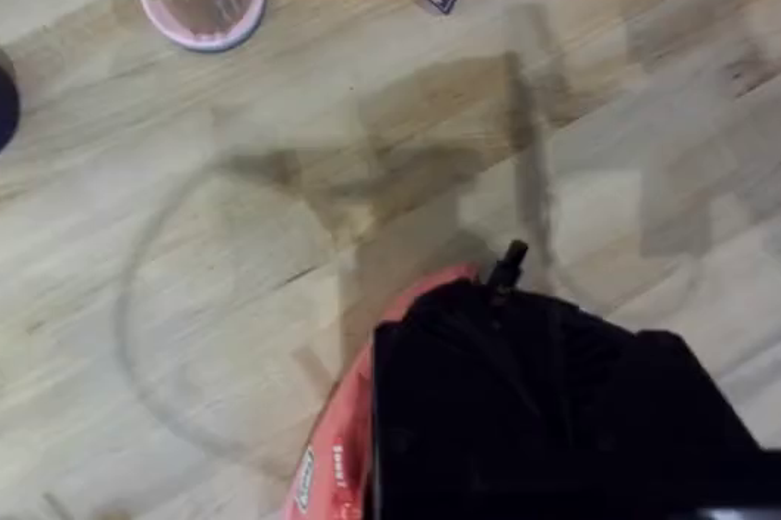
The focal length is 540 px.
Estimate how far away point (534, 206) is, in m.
0.391
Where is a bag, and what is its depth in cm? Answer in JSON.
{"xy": [339, 447], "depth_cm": 30.4}
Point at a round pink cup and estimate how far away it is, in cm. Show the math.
Pixel: (202, 12)
Endpoints: (152, 21), (260, 21)
Size in pixels = 260 - 152 = 108 px
Physical size ≈ 6.9 cm
Distance from the camera = focal length · physical size / size in pixels = 540 · 6.9 / 108 = 34.5 cm
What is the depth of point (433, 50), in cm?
38.4
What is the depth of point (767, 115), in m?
0.408
